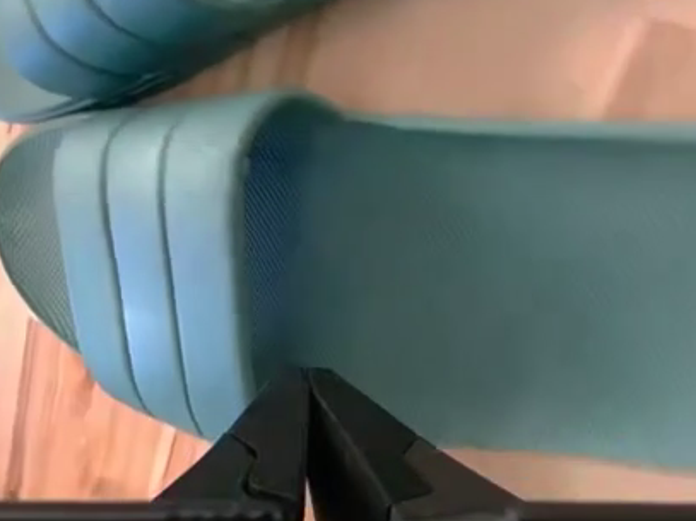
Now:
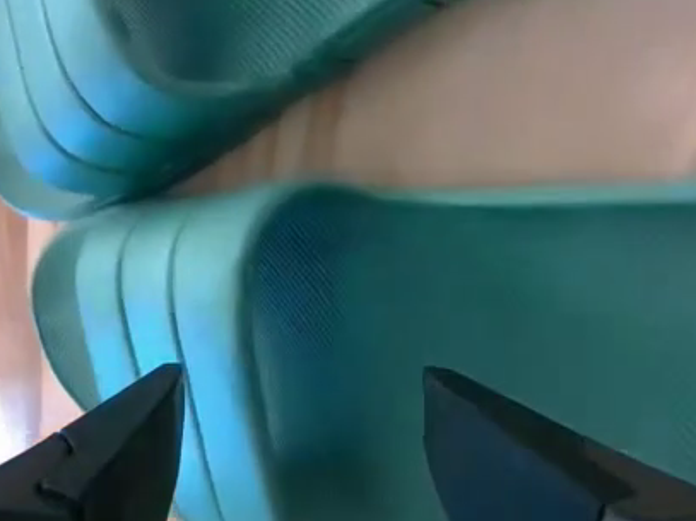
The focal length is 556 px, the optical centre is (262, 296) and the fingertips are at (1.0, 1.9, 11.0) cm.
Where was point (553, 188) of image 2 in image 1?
[492, 121]
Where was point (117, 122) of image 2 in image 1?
[117, 17]
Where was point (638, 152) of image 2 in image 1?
[561, 100]
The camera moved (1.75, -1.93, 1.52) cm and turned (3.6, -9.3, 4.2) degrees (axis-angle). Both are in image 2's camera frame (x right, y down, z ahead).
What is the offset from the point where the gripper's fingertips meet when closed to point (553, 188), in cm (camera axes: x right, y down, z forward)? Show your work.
Match in image 1: (492, 121)
Lens distortion: small
Corrected for the turn = (492, 121) rotated by (-3.6, 9.3, -4.2) degrees = (587, 125)
Shift in y = 125 − 188 = -63 px
Pixels from centre = 125 − 296 = -171 px
Depth = (focal length × move down − pixels from centre × move ahead) / shift = (556 × (-1.93) − (-171) × 1.52) / (-63) = (-1073.08 − (-259.92)) / (-63) = -813.16 / (-63) = 12.9 cm
Right of the camera = (x − centre x) × depth / focal length = (553 − 262) × 12.9 / 556 = 6.8 cm
Down from the camera = (y − centre y) × depth / focal length = (188 − 296) × 12.9 / 556 = -2.5 cm
Offset = (right, down, depth) − fingertips = (6.8, -2.5, 12.9) − (1.0, 1.9, 11.0) = (5.8, -4.4, 1.9) cm
Would the fingertips close on that exact spot? no
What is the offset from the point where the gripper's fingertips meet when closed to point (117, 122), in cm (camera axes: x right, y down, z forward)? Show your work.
Match in image 1: (117, 17)
Lens distortion: small
Corrected for the turn = (117, 17) rotated by (-3.6, 9.3, -4.2) degrees = (195, 74)
Shift in x = 195 − 117 = 78 px
Pixels from centre = 195 − 262 = -67 px
Depth = (focal length × move right − pixels from centre × move ahead) / shift = (556 × 1.75 − (-67) × 1.52) / 78 = (973 − (-101.84)) / 78 = 1074.84 / 78 = 13.8 cm
Right of the camera = (x − centre x) × depth / focal length = (117 − 262) × 13.8 / 556 = -3.6 cm
Down from the camera = (y − centre y) × depth / focal length = (122 − 296) × 13.8 / 556 = -4.3 cm
Offset = (right, down, depth) − fingertips = (-3.6, -4.3, 13.8) − (1.0, 1.9, 11.0) = (-4.6, -6.2, 2.8) cm
Would the fingertips close on that exact spot? no
